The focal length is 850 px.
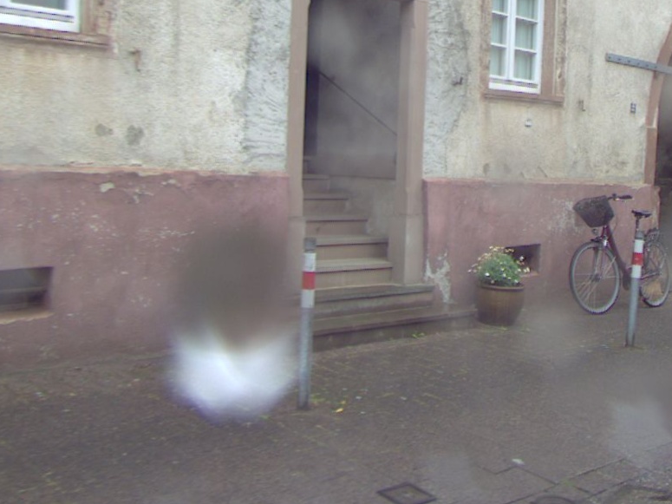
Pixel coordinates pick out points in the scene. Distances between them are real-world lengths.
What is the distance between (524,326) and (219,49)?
3.70 meters

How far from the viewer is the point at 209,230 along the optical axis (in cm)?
609

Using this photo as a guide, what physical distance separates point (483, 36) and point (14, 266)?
4.68m

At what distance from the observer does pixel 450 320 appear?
7356 millimetres

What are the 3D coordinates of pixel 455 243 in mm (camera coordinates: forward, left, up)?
(7803, -1100, 82)

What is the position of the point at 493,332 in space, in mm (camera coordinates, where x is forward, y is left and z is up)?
(7151, -1318, -642)

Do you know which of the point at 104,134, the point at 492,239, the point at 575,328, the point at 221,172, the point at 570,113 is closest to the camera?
the point at 104,134

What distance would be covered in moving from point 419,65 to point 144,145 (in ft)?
8.96

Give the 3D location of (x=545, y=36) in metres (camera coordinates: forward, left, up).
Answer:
(8.61, -2.17, 2.13)

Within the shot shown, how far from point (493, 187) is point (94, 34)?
4.07 metres

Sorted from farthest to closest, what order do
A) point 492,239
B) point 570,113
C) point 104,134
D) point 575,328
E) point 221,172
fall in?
point 570,113, point 492,239, point 575,328, point 221,172, point 104,134

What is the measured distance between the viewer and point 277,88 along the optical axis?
6.46 metres

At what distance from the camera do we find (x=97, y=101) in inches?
220

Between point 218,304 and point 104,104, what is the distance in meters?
1.49

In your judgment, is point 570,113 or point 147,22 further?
point 570,113

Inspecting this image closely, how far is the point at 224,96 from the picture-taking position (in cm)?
611

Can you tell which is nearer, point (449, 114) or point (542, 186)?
point (449, 114)

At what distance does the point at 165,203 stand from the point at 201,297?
2.23 ft

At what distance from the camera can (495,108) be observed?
317 inches

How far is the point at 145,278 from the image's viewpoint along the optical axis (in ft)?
19.0

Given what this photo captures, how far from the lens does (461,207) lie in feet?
25.6

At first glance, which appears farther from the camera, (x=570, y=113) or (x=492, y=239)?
(x=570, y=113)

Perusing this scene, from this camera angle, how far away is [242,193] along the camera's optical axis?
618cm
